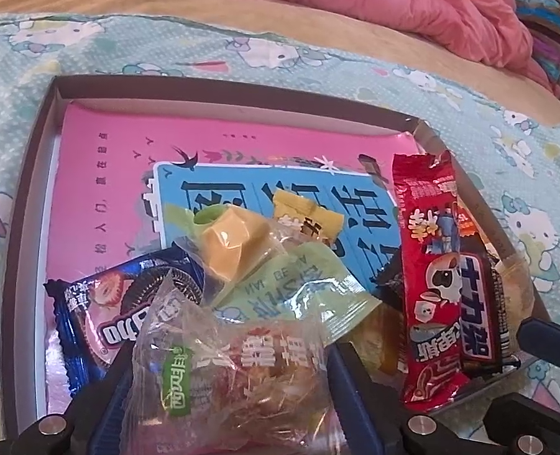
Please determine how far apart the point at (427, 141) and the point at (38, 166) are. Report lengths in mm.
304
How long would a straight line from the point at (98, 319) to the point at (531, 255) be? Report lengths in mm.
359
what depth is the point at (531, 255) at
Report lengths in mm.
311
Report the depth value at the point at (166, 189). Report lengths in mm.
208
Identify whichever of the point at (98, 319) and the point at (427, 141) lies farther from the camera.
point at (427, 141)
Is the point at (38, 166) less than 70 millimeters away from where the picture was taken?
No
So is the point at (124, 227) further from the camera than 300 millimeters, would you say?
No
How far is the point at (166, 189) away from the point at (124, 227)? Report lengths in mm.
36
